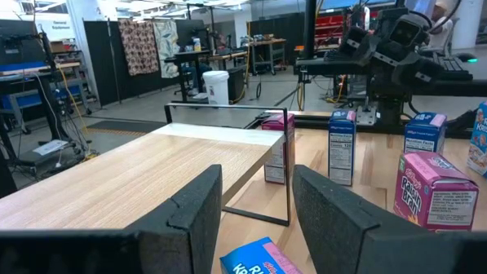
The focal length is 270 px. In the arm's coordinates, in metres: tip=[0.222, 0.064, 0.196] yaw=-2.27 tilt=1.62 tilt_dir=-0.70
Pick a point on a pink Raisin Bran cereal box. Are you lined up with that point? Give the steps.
Pink Raisin Bran cereal box: pixel (436, 192)
Going straight down, the gripper lands: below the image
Error right in the image: about 0.173 m
Error up in the image: about 0.121 m
Image right, in the arm's axes = (cos(yaw), sin(yaw)) = (cos(-2.27), sin(-2.27)) = (-0.644, -0.765)
Image up, in the arm's axes = (-sin(yaw), cos(yaw)) = (0.765, -0.644)
Move = error right * image right + error up * image up = 0.173 * (-0.644, -0.765) + 0.121 * (0.765, -0.644) = (-0.019, -0.210) m
Target = tip + move = (0.222, 0.064) + (-0.019, -0.210) = (0.203, -0.146) m
Length of the move = sqrt((-0.019)^2 + (-0.210)^2) = 0.211 m
Lined up (within 0.02 m)? 0.211 >= 0.02, so no
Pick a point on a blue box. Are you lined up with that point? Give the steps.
Blue box: pixel (343, 123)
Going straight down, the gripper lands: below the image
Error right in the image: about 0.166 m
Error up in the image: about 0.331 m
Image right, in the arm's axes = (cos(yaw), sin(yaw)) = (cos(-2.27), sin(-2.27)) = (-0.644, -0.765)
Image up, in the arm's axes = (-sin(yaw), cos(yaw)) = (0.765, -0.644)
Move = error right * image right + error up * image up = 0.166 * (-0.644, -0.765) + 0.331 * (0.765, -0.644) = (0.146, -0.340) m
Target = tip + move = (0.222, 0.064) + (0.146, -0.340) = (0.368, -0.276) m
Length of the move = sqrt(0.146^2 + (-0.340)^2) = 0.370 m
Lined up (within 0.02 m)? 0.370 >= 0.02, so no
